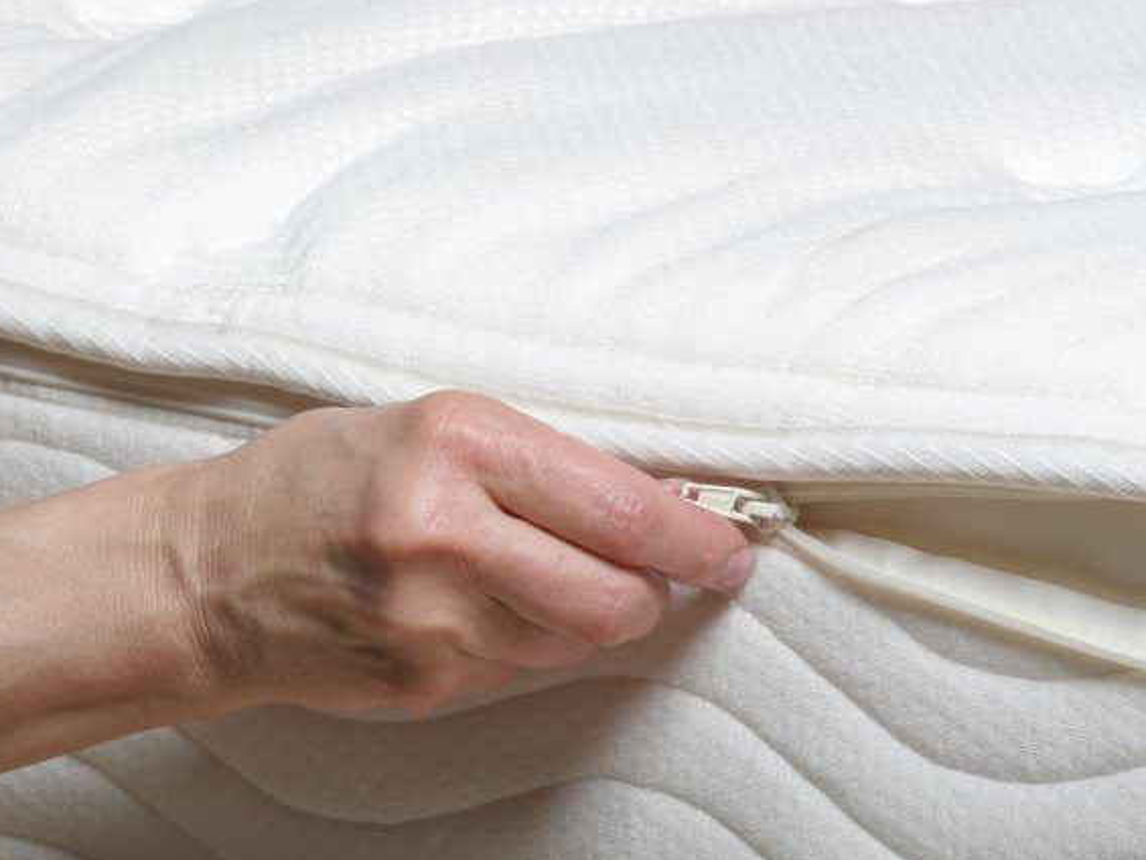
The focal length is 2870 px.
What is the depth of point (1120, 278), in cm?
63.4
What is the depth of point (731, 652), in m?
0.643
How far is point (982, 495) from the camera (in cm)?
61.9
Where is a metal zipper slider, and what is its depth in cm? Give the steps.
Position in the image: (743, 506)
Endpoints: (680, 489), (796, 518)
Apparent size = √((796 − 680)² + (518 − 489)²) = 120 px
Actual size ≈ 2.6 cm
Depth = focal length × actual size ÷ apparent size = 2870 × 2.6 ÷ 120 = 62.2 cm
